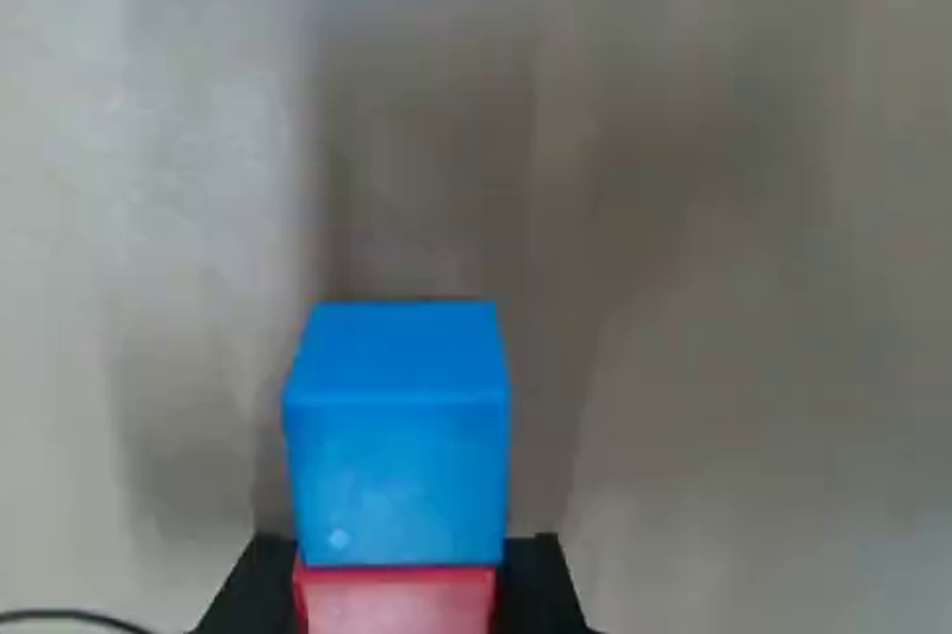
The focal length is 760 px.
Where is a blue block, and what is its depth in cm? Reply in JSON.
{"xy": [398, 385], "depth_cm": 11.4}
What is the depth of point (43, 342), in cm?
15.0
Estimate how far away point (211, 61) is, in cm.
13.5
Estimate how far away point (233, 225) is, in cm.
14.5
